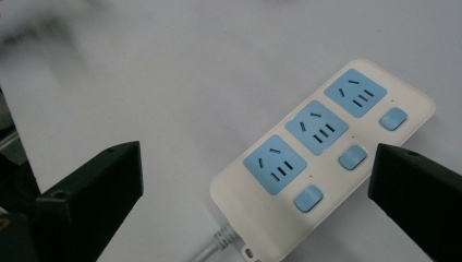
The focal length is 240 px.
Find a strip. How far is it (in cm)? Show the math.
Pixel: (320, 158)
Edge pixels: (266, 133), (336, 206)
Size in pixels = √((336 − 266)² + (206 − 133)²) = 101 px
Real size ≈ 6.8 cm
Depth = focal length × real size / size in pixels = 240 × 6.8 / 101 = 16.2 cm
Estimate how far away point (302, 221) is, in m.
0.151
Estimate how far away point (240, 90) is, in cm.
23.8
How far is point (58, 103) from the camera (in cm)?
28.5
